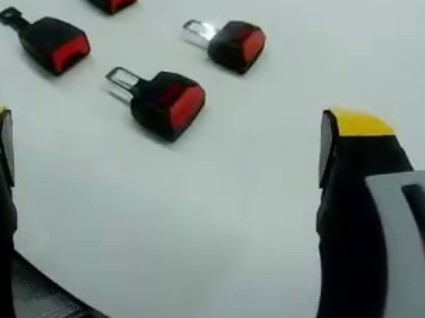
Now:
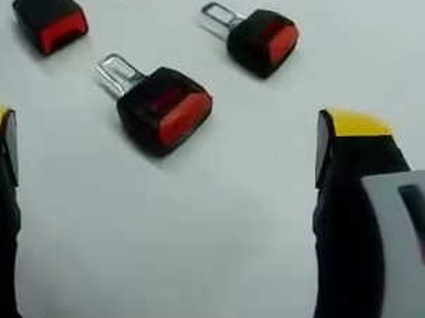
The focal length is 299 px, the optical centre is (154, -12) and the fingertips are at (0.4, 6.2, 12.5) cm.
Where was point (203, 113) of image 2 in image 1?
[199, 103]
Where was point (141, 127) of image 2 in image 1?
[154, 116]
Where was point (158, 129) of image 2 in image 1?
[169, 116]
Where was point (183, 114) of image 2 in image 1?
[185, 104]
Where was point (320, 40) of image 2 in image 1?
[287, 45]
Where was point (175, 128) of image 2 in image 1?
[180, 116]
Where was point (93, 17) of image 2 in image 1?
[92, 40]
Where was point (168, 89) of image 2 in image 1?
[170, 85]
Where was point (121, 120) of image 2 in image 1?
[134, 117]
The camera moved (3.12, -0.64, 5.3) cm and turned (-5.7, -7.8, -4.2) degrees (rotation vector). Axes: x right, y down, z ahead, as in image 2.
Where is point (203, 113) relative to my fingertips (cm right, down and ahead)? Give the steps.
In image 1: (199, 103)
Lens distortion: large, but it has little effect on this depth
Corrected for the turn = (199, 103) rotated by (5.7, 7.8, 4.2) degrees = (232, 77)
Parallax in y = 77 − 113 = -36 px
Pixels from centre = 77 − (-12) = 89 px
Depth = (focal length × move down − pixels from centre × move ahead) / parallax = (299 × (-0.64) − 89 × 5.3) / (-36) = (-191.36 − 471.7) / (-36) = -663.06 / (-36) = 18.4 cm
Right of the camera ≈ 3.3 cm
Down from the camera ≈ 8.3 cm
Offset = (right, down, depth) − fingertips = (3.3, 8.3, 18.4) − (0.4, 6.2, 12.5) = (2.9, 2.1, 5.9) cm
Would closing now pinch that exact spot? no
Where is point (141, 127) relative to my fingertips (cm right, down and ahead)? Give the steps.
In image 1: (154, 116)
Lens distortion: large, but it has little effect on this depth
Corrected for the turn = (154, 116) rotated by (5.7, 7.8, 4.2) degrees = (186, 84)
Parallax in x = 186 − 141 = 45 px
Pixels from centre = 186 − 154 = 32 px
Depth = (focal length × move right − pixels from centre × move ahead) / parallax = (299 × 3.12 − 32 × 5.3) / 45 = (932.88 − 169.6) / 45 = 763.28 / 45 = 17.0 cm
Right of the camera ≈ -0.8 cm
Down from the camera ≈ 8.6 cm
Offset = (right, down, depth) − fingertips = (-0.8, 8.6, 17.0) − (0.4, 6.2, 12.5) = (-1.2, 2.4, 4.5) cm
Would closing now pinch that exact spot? no
